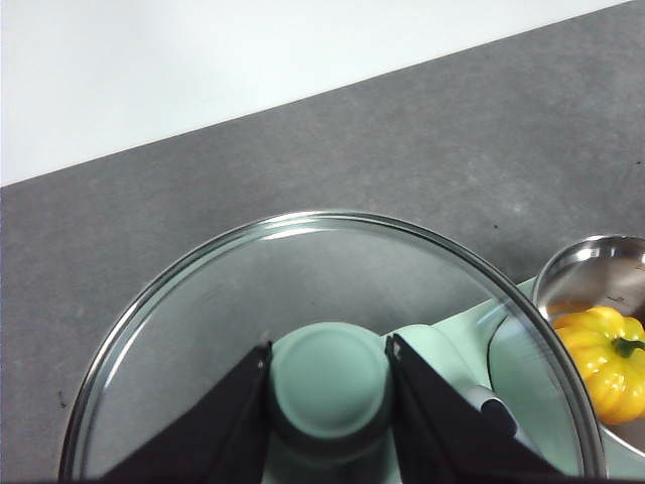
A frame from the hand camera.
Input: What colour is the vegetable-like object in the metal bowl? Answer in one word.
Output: Yellow
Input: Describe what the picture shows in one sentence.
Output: A dark gripper holds a clear round lid by its pale green knob above a grey surface, with a metal bowl holding a toy-like vegetable at the right.
Input: Check whether the distance from the camera to the pumpkin at 607,359 exceeds 7 in. Answer yes or no.
Output: Yes
